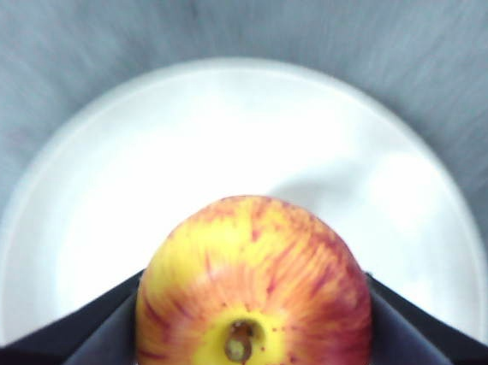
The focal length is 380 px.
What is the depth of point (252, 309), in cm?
9.1
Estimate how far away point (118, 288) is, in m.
0.104
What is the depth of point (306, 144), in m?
0.171
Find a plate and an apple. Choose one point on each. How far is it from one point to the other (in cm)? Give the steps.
Plate: at (196, 132), depth ≈ 17.4 cm
Apple: at (253, 291), depth ≈ 9.0 cm
Offset across the image ≈ 5.9 cm
Depth offset = 17.4 − 9.0 = 8.4 cm
Straight-line distance = √(offset across the image² + depth offset²) = √(5.9² + 8.4²) = 10.3 cm
